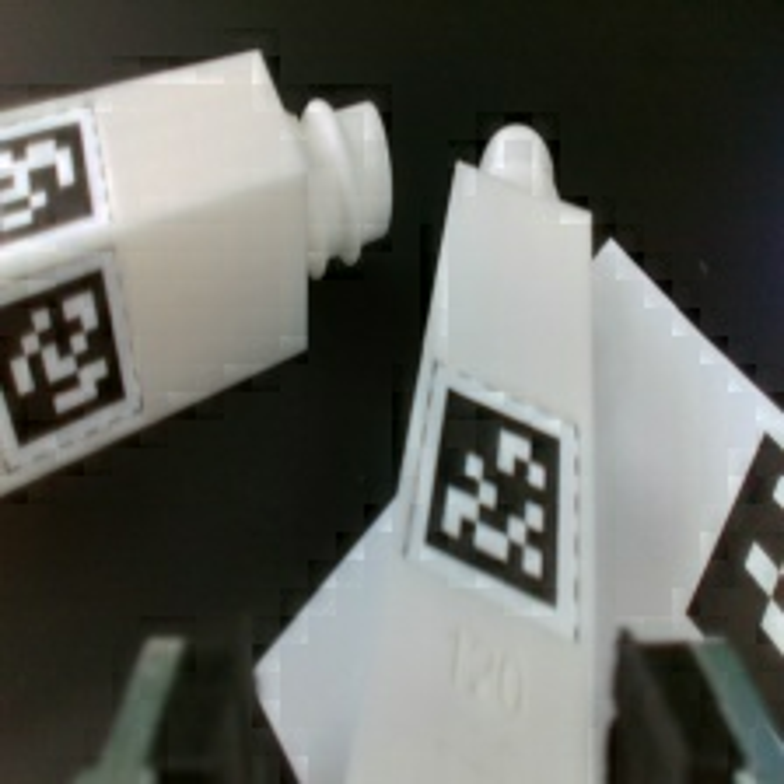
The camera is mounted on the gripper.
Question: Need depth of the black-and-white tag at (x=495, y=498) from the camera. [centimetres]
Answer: That's 8.7 cm.

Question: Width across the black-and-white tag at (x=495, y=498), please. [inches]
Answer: roughly 1.0 in

